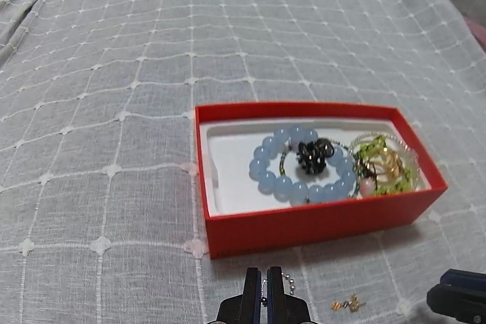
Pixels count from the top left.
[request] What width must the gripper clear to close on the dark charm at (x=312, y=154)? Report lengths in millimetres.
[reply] 25 millimetres.
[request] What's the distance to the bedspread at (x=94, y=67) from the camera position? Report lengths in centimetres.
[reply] 30 centimetres.
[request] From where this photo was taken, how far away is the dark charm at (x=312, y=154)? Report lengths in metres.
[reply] 0.18 metres.
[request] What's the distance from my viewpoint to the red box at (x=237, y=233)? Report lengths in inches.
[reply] 6 inches.
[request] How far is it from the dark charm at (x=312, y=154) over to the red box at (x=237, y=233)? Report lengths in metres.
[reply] 0.07 metres.
